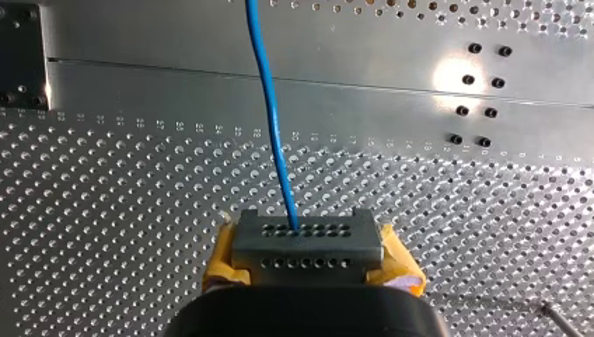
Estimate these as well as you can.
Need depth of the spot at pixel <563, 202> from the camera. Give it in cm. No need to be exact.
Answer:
Relative to the camera, the spot at pixel <563, 202> sits at a depth of 46 cm.
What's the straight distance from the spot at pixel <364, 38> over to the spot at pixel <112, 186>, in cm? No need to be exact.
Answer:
Going straight from the spot at pixel <364, 38> to the spot at pixel <112, 186> covers 30 cm.
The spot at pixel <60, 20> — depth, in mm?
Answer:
Measured from the camera, the spot at pixel <60, 20> is 404 mm away.
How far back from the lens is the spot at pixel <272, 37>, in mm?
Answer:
From where the picture was taken, the spot at pixel <272, 37> is about 410 mm away.
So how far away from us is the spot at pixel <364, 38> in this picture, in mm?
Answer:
The spot at pixel <364, 38> is at a depth of 411 mm.
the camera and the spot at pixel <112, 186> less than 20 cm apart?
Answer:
no
